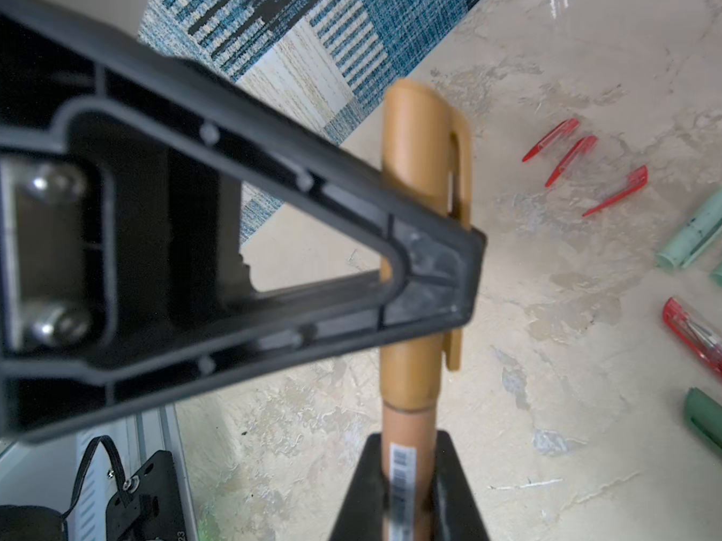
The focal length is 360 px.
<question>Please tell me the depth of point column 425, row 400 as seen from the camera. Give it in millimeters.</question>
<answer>73</answer>
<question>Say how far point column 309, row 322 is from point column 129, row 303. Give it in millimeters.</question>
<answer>32</answer>
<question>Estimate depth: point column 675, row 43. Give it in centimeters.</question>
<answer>25.9</answer>
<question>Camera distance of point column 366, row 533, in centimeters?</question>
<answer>6.6</answer>
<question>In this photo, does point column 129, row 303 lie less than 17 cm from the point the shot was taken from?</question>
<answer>Yes.</answer>
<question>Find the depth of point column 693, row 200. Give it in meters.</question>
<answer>0.208</answer>
